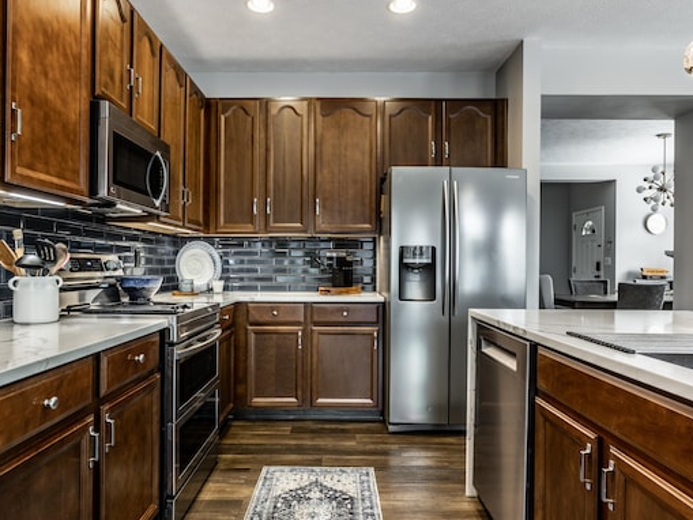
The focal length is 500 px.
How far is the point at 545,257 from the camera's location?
31.7ft

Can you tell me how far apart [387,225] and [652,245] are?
6.37 m

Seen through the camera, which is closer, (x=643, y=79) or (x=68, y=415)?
(x=68, y=415)

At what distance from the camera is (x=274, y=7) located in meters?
2.92

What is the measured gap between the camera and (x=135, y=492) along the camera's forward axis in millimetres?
1773

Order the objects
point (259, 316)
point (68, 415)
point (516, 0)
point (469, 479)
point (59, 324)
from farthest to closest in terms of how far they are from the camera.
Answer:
point (259, 316), point (516, 0), point (469, 479), point (59, 324), point (68, 415)

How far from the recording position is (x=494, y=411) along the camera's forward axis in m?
2.00

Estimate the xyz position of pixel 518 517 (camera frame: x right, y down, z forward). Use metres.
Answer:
(0.59, 0.90, 1.73)

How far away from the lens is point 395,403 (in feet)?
10.7

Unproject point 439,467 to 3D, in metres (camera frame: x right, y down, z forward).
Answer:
(0.50, 1.13, 2.71)

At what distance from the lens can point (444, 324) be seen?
10.6ft

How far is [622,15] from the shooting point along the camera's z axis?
9.89ft

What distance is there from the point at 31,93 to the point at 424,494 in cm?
229

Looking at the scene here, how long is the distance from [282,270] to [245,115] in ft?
4.03

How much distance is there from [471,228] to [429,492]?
1615 mm

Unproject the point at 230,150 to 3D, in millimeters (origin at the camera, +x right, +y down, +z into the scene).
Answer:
(-867, -819, 3748)

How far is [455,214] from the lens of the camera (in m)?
3.21

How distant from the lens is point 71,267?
2349 millimetres

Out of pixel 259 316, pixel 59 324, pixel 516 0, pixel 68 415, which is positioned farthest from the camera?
pixel 259 316

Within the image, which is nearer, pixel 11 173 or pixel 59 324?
pixel 11 173

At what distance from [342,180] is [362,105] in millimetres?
578

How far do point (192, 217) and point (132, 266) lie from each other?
537 millimetres
